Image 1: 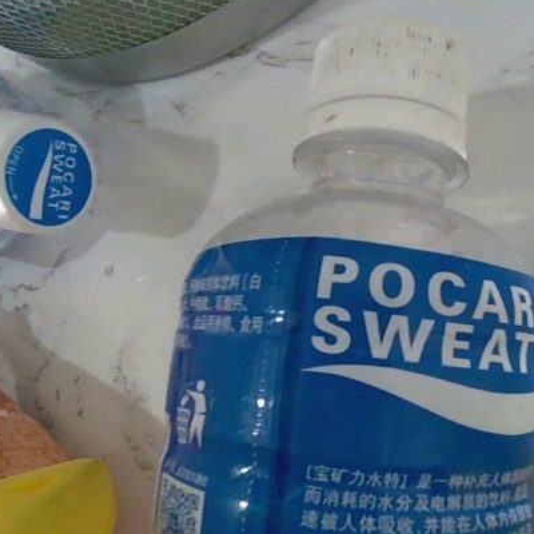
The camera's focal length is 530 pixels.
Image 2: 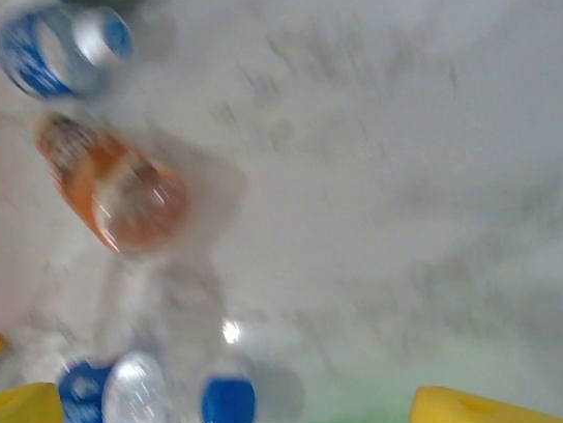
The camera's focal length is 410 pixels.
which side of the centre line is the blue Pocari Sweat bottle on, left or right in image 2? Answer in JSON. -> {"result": "left"}
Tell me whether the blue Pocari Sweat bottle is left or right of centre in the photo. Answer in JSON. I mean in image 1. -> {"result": "right"}
